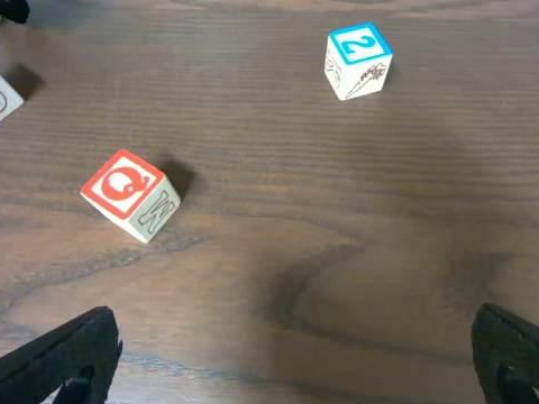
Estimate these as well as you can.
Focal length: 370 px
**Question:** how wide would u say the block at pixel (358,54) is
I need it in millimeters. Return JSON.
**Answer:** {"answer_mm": 42}

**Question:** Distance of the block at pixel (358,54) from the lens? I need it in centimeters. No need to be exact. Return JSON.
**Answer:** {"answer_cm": 21}

